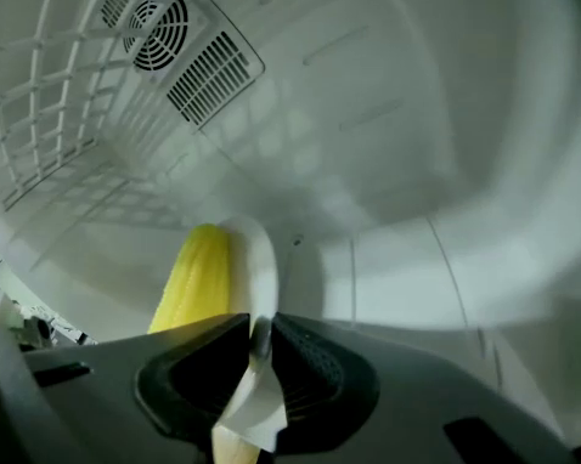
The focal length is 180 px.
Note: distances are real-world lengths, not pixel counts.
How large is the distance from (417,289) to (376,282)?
1.28 inches

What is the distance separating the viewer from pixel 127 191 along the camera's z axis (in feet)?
0.64

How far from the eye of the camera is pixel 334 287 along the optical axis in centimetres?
16.0

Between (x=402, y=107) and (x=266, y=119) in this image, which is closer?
(x=402, y=107)

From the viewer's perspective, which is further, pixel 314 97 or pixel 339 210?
pixel 339 210

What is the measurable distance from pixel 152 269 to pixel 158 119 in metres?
0.20

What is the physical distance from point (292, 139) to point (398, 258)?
139 millimetres

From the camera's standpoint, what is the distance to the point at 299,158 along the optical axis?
17.1 centimetres

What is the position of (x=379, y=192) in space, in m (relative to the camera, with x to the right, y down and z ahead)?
(0.088, -0.038, 0.172)

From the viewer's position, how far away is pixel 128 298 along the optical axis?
0.554 ft

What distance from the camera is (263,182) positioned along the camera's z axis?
0.20m

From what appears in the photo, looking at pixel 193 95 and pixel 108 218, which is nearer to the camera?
pixel 193 95

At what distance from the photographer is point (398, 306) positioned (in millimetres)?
121

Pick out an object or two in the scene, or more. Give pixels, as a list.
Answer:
- round fan grille [157, 13]

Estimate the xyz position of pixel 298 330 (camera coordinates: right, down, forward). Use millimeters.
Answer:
(5, 48, 84)

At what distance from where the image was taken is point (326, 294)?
0.16m

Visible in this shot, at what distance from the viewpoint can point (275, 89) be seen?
0.13 meters

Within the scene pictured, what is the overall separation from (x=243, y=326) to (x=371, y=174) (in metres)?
0.16
